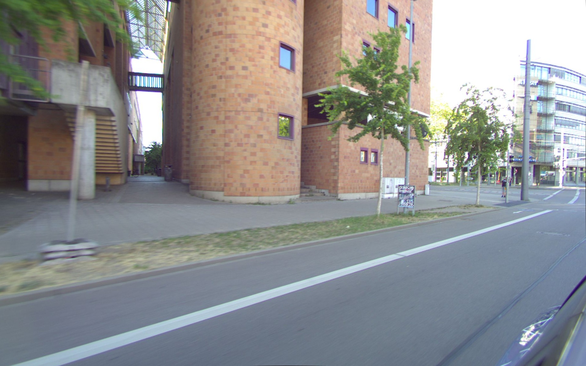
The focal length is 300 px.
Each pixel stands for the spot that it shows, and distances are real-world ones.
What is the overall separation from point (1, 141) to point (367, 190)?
20217mm

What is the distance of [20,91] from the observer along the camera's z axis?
10.4m

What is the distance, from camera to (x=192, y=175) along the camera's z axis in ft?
49.7

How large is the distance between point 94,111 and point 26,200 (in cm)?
389

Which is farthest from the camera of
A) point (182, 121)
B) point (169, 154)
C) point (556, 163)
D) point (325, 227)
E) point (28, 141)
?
point (556, 163)

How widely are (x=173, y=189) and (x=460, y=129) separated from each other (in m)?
16.0

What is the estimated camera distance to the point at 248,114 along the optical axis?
13973mm

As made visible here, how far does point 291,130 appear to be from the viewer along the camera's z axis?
1540cm

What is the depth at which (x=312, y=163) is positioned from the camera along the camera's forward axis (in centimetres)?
1927

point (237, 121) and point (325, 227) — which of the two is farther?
point (237, 121)

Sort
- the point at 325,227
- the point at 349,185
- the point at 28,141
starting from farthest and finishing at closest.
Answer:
1. the point at 349,185
2. the point at 28,141
3. the point at 325,227

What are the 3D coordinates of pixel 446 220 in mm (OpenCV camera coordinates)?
(5890, 1496, 11340)

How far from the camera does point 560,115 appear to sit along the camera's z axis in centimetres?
6322

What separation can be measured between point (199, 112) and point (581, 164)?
85204mm

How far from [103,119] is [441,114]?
58.6m

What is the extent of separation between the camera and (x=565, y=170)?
60.3m

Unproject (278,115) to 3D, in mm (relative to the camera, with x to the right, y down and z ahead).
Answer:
(-505, -2948, 14572)

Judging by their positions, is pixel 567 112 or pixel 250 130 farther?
pixel 567 112

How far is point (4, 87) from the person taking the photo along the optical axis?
10.1 meters

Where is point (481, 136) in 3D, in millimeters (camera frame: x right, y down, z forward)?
(10689, -2294, 16821)

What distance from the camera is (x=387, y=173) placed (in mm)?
21244

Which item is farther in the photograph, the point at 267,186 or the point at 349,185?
the point at 349,185

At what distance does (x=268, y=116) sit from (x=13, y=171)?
47.8ft
